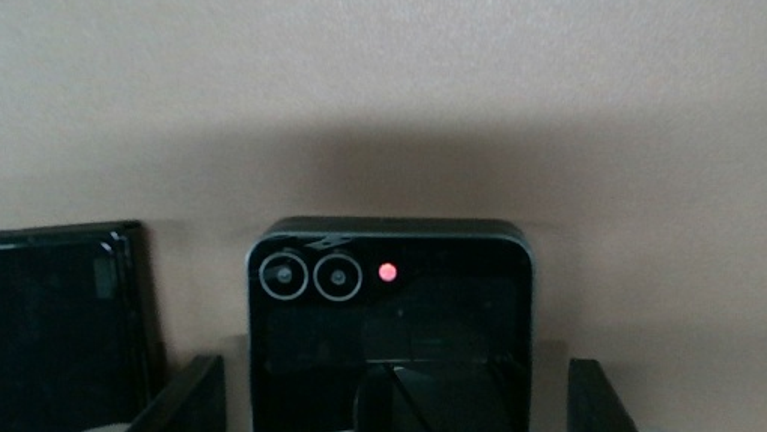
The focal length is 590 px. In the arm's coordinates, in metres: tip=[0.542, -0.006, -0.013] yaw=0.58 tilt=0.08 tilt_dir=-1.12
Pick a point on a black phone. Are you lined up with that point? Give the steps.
Black phone: at (391, 324)
Spot straight below the gripper: (398, 371)
Gap right in the image: about 0.000 m
Gap up in the image: about 0.026 m
Image right, in the arm's axes = (cos(yaw), sin(yaw)) = (cos(0.58), sin(0.58)) = (0.836, 0.548)
Image up, in the arm's axes = (-sin(yaw), cos(yaw)) = (-0.548, 0.836)
Move = gap right * image right + gap up * image up = 0.000 * (0.836, 0.548) + 0.026 * (-0.548, 0.836) = (-0.014, 0.022) m
Goal = tip + move = (0.542, -0.006) + (-0.014, 0.022) = (0.528, 0.016) m
Length of the move = sqrt((-0.014)^2 + 0.022^2) = 0.026 m
Lined up (within 0.02 m)? 0.026 >= 0.02, so no
